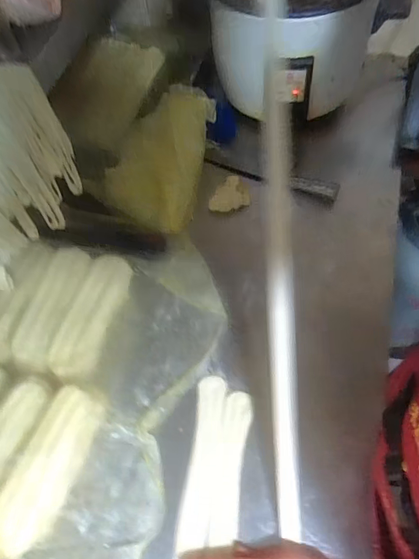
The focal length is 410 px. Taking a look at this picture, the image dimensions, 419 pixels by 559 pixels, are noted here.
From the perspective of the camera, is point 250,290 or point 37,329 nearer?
point 37,329

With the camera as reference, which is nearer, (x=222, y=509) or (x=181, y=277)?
(x=222, y=509)

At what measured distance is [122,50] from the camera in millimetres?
1118

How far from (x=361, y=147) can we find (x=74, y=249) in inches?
28.03

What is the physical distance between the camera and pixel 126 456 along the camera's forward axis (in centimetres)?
55.6

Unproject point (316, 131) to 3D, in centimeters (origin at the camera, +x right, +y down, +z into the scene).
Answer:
(23.1, -31.1, 90.5)

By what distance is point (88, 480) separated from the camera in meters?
0.526

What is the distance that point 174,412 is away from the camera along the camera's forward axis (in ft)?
1.882

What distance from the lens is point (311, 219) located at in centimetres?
75.0

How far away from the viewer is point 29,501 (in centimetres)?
49.5

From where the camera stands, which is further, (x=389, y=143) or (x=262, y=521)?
(x=389, y=143)

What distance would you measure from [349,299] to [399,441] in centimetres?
36.7

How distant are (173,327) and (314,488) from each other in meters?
0.319

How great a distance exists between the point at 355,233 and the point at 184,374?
0.385 m

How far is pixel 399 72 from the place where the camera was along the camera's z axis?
37.98 inches

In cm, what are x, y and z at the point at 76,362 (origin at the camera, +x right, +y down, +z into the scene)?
(-18.9, 12.0, 58.0)

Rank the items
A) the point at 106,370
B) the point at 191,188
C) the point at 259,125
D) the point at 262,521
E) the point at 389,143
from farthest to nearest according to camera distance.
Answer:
1. the point at 389,143
2. the point at 259,125
3. the point at 191,188
4. the point at 106,370
5. the point at 262,521

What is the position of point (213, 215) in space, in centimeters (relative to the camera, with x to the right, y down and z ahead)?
(0.9, -11.7, 78.0)

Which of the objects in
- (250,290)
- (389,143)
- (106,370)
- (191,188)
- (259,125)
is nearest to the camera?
(106,370)

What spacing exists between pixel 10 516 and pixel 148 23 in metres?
1.099

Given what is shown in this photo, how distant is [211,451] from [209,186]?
1.569 ft

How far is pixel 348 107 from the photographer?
0.908m

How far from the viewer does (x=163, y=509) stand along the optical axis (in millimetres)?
504
